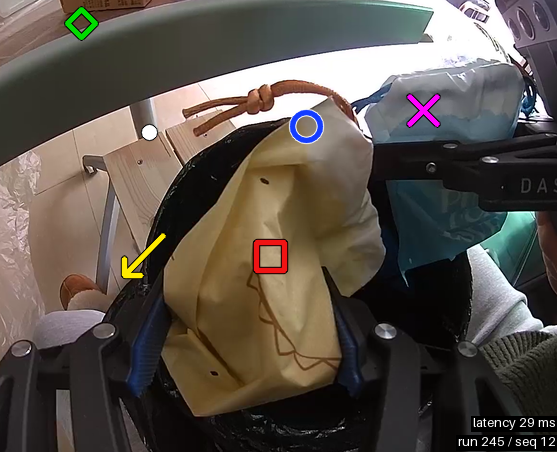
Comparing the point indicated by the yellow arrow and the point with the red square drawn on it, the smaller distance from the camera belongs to the point with the red square drawn on it.
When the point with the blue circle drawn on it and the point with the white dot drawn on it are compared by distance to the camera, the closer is the point with the blue circle drawn on it.
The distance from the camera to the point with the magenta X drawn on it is 4.9 in.
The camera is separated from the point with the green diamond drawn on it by 4.0 in.
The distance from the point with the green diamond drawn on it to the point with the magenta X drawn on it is 7.2 in.
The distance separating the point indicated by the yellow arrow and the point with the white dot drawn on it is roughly 16.2 in.
